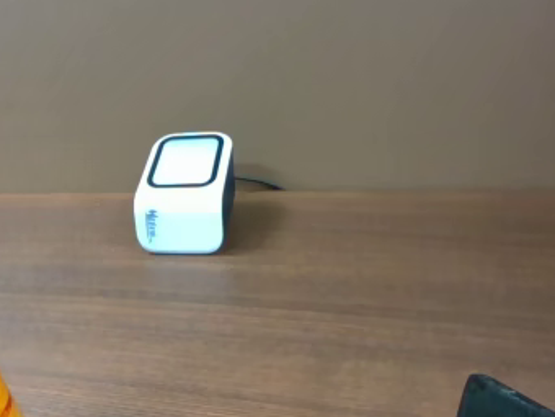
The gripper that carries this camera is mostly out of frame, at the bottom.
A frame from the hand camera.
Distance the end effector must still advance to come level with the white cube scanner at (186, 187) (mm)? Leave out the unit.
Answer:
404
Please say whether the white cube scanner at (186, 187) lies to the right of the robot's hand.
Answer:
No.
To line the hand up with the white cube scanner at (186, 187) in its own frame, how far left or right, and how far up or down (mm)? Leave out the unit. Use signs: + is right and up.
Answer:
-18, -128
